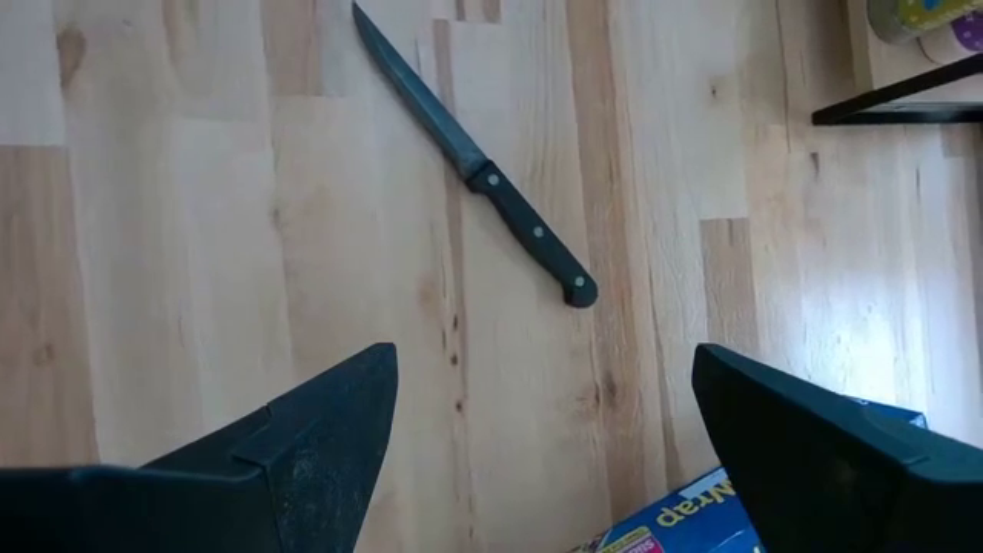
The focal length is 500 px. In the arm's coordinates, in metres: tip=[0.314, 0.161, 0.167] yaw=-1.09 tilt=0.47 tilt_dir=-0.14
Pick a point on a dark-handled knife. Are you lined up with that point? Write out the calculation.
Dark-handled knife: at (486, 182)
Where the gripper would land: (428, 316)
Error right in the picture ≈ 0.032 m
Error up in the picture ≈ 0.076 m
Picture right, in the arm's axes = (cos(yaw), sin(yaw)) = (cos(-1.09), sin(-1.09)) = (0.462, -0.887)
Picture up, in the arm's axes = (-sin(yaw), cos(yaw)) = (0.887, 0.462)
Move = error right · picture right + error up · picture up = 0.032 · (0.462, -0.887) + 0.076 · (0.887, 0.462) = (0.082, 0.007) m
New position = tip + move = (0.314, 0.161) + (0.082, 0.007) = (0.396, 0.168) m
Length of the move = √(0.082² + 0.007²) = 0.082 m
Lined up (within 0.02 m)? 0.082 ≥ 0.02, so no
